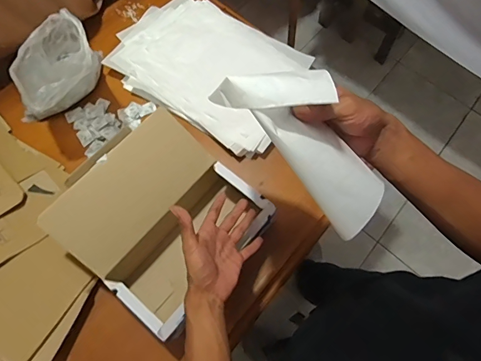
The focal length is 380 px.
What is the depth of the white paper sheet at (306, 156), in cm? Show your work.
Endpoints: (226, 76), (366, 224)
Real span: about 19.0 cm
Apparent span = sqrt((366 - 226)^2 + (224 - 76)^2) = 204 px
Distance from the camera = focal length * real span / apparent span = 380 * 19.0 / 204 = 35.4 cm
